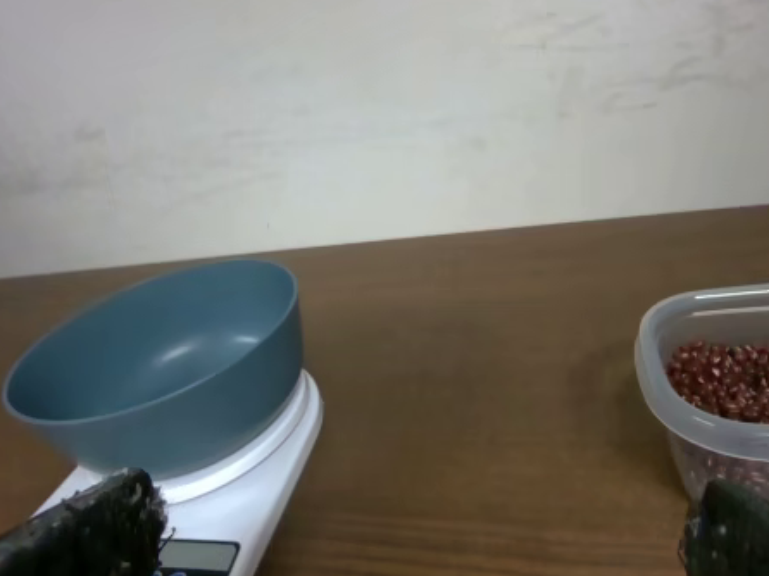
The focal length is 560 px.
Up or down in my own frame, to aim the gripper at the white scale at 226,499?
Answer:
down
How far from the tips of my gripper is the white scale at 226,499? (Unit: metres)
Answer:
0.255 m
